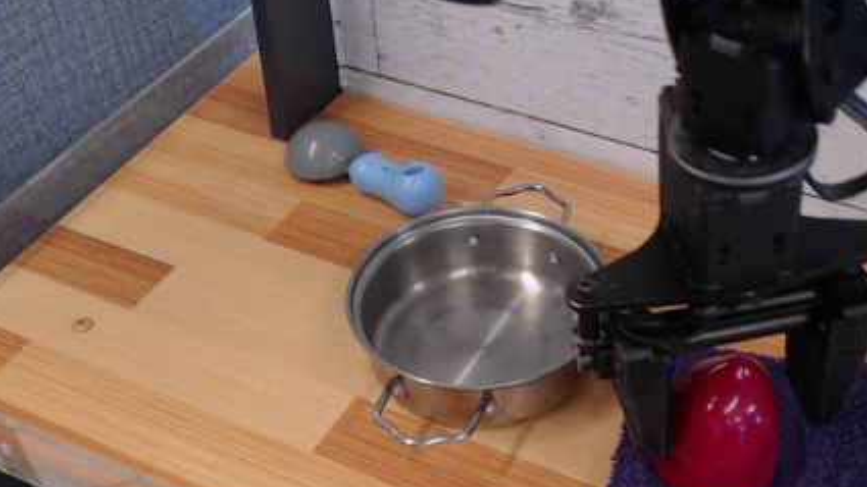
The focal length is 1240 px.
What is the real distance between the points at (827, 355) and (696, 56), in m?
0.113
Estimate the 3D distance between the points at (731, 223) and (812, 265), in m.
0.036
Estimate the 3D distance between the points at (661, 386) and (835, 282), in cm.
6.1
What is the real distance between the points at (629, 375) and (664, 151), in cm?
6.7
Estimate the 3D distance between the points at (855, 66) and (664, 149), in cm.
6.4
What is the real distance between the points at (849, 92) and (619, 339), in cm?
9.5
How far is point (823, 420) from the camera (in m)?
0.401
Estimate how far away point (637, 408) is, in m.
0.377
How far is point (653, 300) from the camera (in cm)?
35.7
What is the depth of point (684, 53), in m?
0.318
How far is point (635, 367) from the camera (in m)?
0.365
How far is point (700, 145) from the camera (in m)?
0.332
